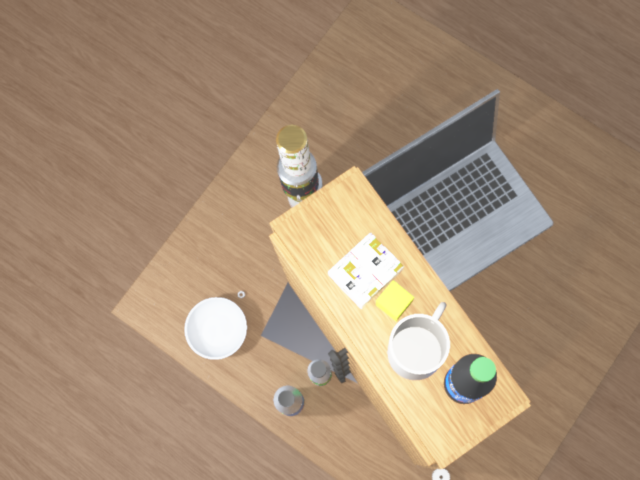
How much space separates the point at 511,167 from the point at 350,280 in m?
0.641

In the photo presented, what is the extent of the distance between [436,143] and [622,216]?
431 mm

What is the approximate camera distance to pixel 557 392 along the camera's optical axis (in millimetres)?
1760

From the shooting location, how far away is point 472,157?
1869 millimetres

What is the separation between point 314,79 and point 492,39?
3.247 feet

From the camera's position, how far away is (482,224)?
1834 millimetres

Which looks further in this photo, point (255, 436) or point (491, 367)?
point (255, 436)

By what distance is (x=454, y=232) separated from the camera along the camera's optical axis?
6.014 ft

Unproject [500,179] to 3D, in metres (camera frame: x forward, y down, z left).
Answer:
(1.854, -0.125, -0.372)

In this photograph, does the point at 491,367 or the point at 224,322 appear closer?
the point at 491,367

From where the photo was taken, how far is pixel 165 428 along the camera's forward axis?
2.500 meters

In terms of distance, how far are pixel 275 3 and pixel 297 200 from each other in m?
1.229

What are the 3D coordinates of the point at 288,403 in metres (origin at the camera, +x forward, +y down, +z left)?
(1.655, 0.301, 0.058)

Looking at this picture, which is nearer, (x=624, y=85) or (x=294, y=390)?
(x=294, y=390)

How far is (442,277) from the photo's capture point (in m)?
1.812

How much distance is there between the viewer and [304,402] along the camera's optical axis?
5.811 feet

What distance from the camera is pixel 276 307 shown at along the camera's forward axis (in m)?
1.825
